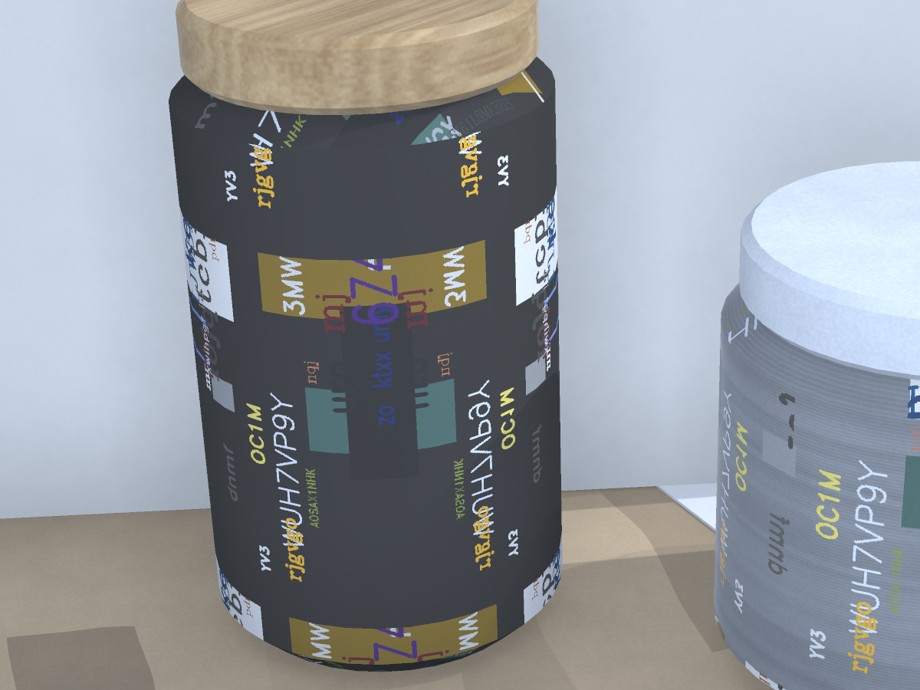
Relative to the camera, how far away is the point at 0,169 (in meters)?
0.44

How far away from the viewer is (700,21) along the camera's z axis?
16.86 inches

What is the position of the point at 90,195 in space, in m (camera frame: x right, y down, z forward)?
(-0.084, -0.034, 0.440)

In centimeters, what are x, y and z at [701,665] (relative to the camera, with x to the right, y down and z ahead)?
(5.1, 6.8, 40.9)

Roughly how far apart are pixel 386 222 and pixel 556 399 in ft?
0.23

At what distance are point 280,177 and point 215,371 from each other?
52mm

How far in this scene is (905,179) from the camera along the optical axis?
39.9 cm

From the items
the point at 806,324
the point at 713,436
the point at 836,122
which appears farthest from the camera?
the point at 713,436

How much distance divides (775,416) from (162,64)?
160mm

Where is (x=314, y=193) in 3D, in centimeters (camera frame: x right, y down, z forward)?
(-2.7, -2.8, 35.9)

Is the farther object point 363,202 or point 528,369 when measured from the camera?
point 528,369

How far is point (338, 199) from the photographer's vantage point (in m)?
0.36

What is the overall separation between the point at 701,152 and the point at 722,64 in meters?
0.02

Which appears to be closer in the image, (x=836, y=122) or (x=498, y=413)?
(x=498, y=413)

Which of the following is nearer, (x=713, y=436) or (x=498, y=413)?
(x=498, y=413)

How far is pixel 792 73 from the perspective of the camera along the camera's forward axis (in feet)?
1.42

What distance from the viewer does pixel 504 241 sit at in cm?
37.5

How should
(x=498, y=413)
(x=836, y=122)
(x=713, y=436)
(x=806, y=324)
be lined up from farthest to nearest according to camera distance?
(x=713, y=436) → (x=836, y=122) → (x=498, y=413) → (x=806, y=324)

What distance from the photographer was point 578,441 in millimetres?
472

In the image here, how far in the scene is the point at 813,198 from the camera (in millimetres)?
391

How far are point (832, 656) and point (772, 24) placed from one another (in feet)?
0.47

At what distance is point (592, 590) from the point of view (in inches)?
17.21

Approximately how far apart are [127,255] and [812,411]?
0.562 ft
